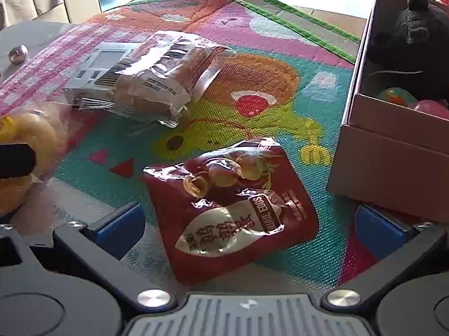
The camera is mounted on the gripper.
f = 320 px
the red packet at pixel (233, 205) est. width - 77 mm
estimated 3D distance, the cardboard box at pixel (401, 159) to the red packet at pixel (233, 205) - 86 mm
